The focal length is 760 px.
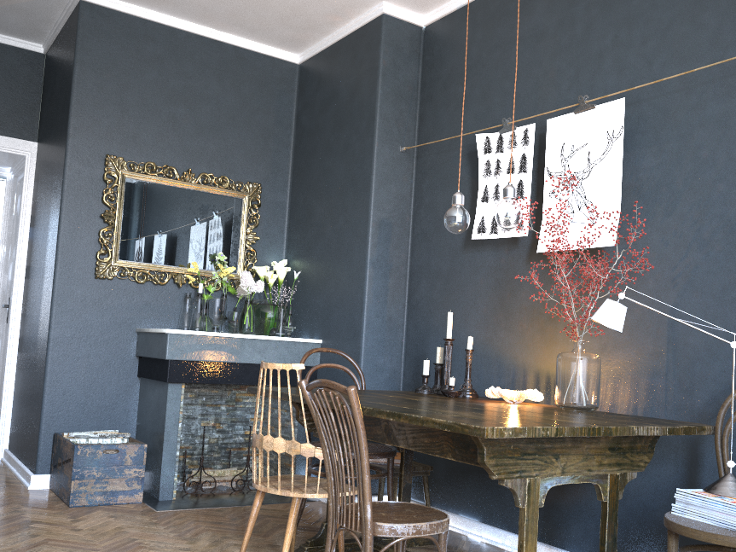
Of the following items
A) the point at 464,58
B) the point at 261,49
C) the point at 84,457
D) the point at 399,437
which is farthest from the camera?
the point at 261,49

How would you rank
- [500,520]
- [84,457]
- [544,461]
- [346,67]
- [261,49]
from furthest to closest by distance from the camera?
[261,49]
[346,67]
[84,457]
[500,520]
[544,461]

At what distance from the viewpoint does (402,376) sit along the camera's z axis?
4.54 m

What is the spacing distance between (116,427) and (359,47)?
9.23 ft

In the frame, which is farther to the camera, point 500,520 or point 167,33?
point 167,33

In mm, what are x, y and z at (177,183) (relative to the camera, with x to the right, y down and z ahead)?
(-1232, -596, 4967)

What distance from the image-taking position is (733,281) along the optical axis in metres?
2.81

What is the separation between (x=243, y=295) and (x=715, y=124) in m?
3.17

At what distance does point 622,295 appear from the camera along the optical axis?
260cm

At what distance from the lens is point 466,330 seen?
4.08 meters

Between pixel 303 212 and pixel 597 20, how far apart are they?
2.39m

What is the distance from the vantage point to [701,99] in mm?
3018

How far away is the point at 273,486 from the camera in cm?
288

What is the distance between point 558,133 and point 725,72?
79 centimetres

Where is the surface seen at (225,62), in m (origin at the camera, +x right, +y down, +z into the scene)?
(-0.97, -1.45, 5.23)

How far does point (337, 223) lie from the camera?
480 centimetres

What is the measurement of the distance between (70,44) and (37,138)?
102 cm

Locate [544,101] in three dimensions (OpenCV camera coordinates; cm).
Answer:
(88, -87, 378)

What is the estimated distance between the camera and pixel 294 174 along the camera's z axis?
5401 mm

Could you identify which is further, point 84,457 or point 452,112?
point 452,112

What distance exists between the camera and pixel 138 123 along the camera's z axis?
4.88 meters

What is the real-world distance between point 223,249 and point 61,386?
52.2 inches

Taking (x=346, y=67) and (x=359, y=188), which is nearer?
(x=359, y=188)
